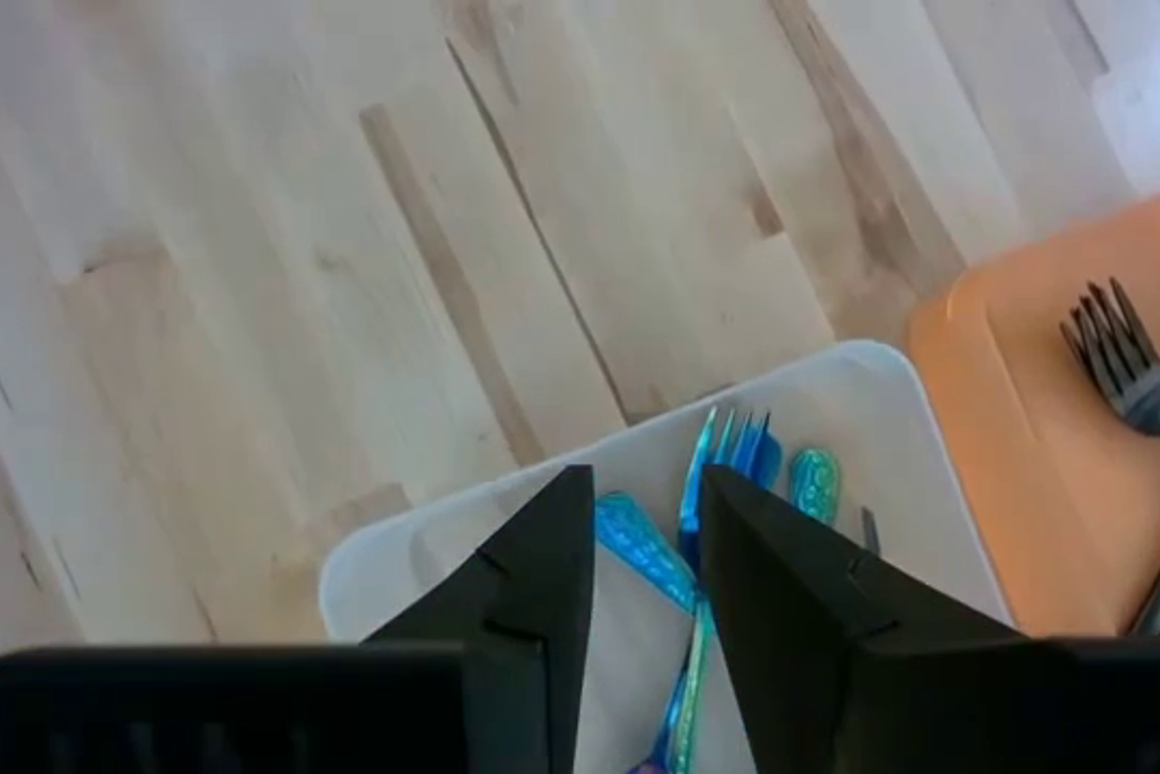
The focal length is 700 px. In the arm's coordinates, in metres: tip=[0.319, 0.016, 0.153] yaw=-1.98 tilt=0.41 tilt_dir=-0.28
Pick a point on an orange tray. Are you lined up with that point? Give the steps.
Orange tray: pixel (1079, 486)
Where the gripper would land: (648, 453)
Error right in the picture ≈ 0.166 m
Error up in the picture ≈ -0.012 m
Picture right, in the arm's axes = (cos(yaw), sin(yaw)) = (cos(-1.98), sin(-1.98)) = (-0.398, -0.917)
Picture up, in the arm's axes = (-sin(yaw), cos(yaw)) = (0.917, -0.398)
Move = error right * picture right + error up * picture up = 0.166 * (-0.398, -0.917) + (-0.012) * (0.917, -0.398) = (-0.077, -0.147) m
New position = tip + move = (0.319, 0.016) + (-0.077, -0.147) = (0.242, -0.131) m
Distance to move = sqrt((-0.077)^2 + (-0.147)^2) = 0.166 m
Lined up (within 0.02 m)? 0.166 >= 0.02, so no
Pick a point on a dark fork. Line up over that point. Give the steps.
Dark fork: pixel (1111, 345)
Where the gripper would land: (648, 453)
Error right in the picture ≈ 0.172 m
Error up in the picture ≈ 0.041 m
Picture right, in the arm's axes = (cos(yaw), sin(yaw)) = (cos(-1.98), sin(-1.98)) = (-0.398, -0.917)
Picture up, in the arm's axes = (-sin(yaw), cos(yaw)) = (0.917, -0.398)
Move = error right * picture right + error up * picture up = 0.172 * (-0.398, -0.917) + 0.041 * (0.917, -0.398) = (-0.031, -0.174) m
New position = tip + move = (0.319, 0.016) + (-0.031, -0.174) = (0.288, -0.158) m
Distance to move = sqrt((-0.031)^2 + (-0.174)^2) = 0.177 m
Lined up before the move (within 0.02 m)? 0.177 >= 0.02, so no
